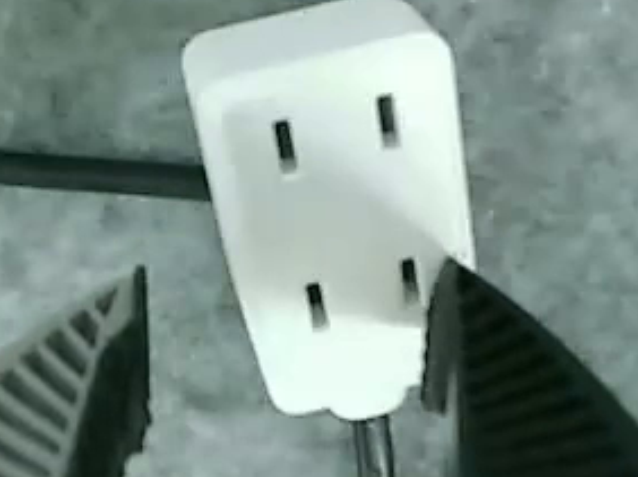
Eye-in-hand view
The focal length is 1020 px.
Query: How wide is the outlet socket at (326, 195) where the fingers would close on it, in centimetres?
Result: 3 cm
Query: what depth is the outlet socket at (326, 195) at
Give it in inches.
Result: 5 in
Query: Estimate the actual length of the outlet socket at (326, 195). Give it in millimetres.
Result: 52 mm
